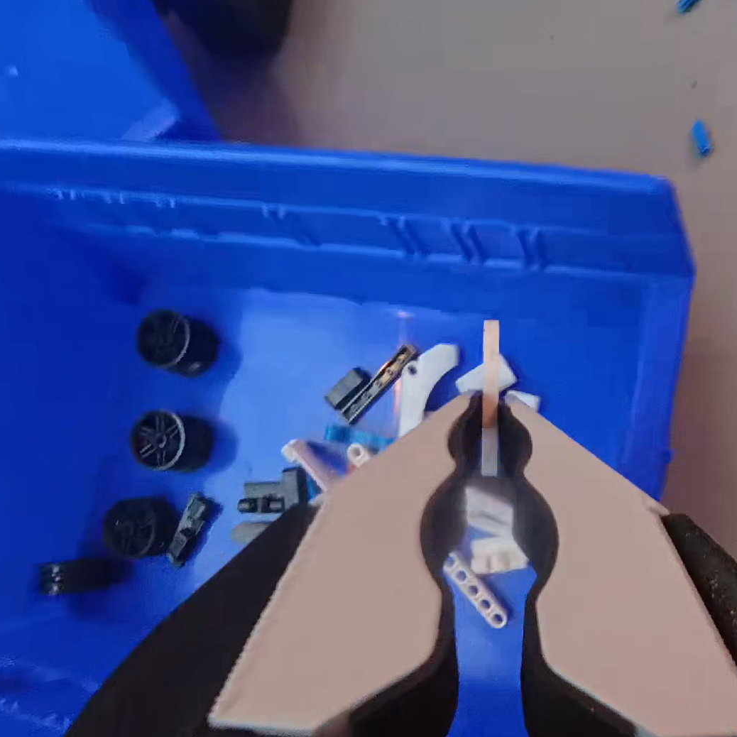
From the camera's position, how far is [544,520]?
0.306 ft

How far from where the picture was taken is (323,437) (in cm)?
28.7

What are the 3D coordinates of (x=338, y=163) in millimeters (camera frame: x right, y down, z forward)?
(-6, -60, 193)

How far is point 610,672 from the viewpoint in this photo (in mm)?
60

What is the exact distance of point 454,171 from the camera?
17.6cm

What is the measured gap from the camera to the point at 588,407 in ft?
0.782

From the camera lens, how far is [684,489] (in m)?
0.216

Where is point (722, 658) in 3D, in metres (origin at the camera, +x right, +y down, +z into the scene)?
(0.044, 0.036, 0.059)

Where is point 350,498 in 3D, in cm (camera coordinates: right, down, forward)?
(-0.2, 2.3, 9.9)

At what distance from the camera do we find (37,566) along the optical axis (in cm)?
30.9

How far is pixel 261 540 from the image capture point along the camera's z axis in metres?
0.092

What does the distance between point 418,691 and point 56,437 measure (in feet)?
0.965

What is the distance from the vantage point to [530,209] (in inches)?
7.07
